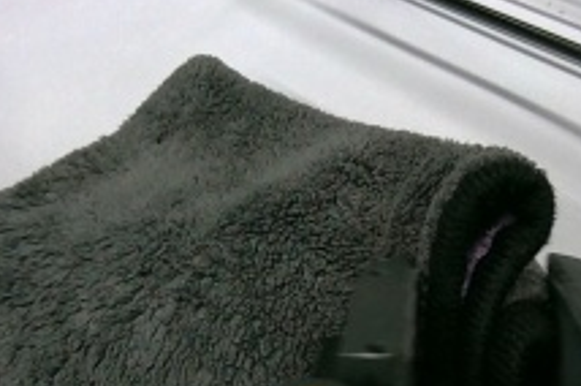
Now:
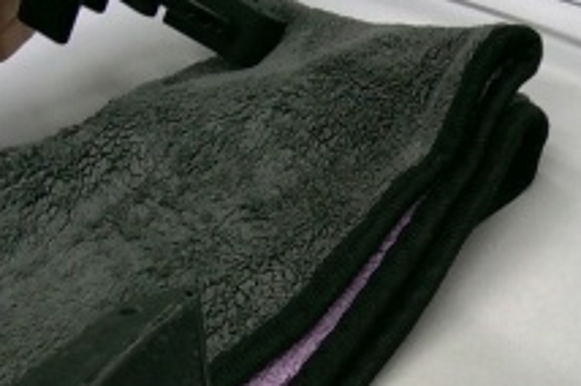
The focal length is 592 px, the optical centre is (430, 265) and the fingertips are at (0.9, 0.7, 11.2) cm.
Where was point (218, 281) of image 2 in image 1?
out of view
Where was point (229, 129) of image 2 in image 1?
[109, 331]
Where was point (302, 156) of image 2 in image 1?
[228, 385]
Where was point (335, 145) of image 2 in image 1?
[278, 367]
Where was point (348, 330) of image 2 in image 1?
out of view
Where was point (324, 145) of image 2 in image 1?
[261, 366]
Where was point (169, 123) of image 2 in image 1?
[14, 310]
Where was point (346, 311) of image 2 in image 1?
out of view
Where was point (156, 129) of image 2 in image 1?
out of view
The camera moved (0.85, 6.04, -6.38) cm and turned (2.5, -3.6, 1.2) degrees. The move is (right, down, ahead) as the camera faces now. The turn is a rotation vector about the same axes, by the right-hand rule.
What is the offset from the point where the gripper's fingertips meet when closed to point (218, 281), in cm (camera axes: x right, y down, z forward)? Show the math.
Same point in image 1: out of view, so can't triangulate
Estimated depth: about 15.9 cm
Right of the camera = (x - centre x) * depth / focal length = (218 - 430) * 15.9 / 592 = -5.7 cm
Down from the camera = (y - centre y) * depth / focal length = (281 - 265) * 15.9 / 592 = 0.4 cm
From the fingertips = (right, down, depth) - fingertips = (-5.7, 0.4, 15.9) - (0.9, 0.7, 11.2) = (-6.6, -0.3, 4.7) cm
Between the fingers? no
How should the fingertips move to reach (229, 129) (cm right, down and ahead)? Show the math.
Same point in image 1: (109, 331)
Lens distortion: small
Without the rotation = (109, 331) rotated by (-2.5, 3.6, -1.2) degrees = (156, 361)
Shift in y = 361 - 129 = 232 px
Pixels from centre = 361 - 265 = 96 px
Depth = (focal length * move down - pixels from centre * move ahead) / shift = (592 * 6.04 - 96 * (-6.38)) / 232 = (3575.68 - (-612.48)) / 232 = 4188.16 / 232 = 18.1 cm
Right of the camera = (x - centre x) * depth / focal length = (229 - 430) * 18.1 / 592 = -6.1 cm
Down from the camera = (y - centre y) * depth / focal length = (129 - 265) * 18.1 / 592 = -4.2 cm
From the fingertips = (right, down, depth) - fingertips = (-6.1, -4.2, 18.1) - (0.9, 0.7, 11.2) = (-7.0, -4.9, 6.9) cm
Between the fingers? no
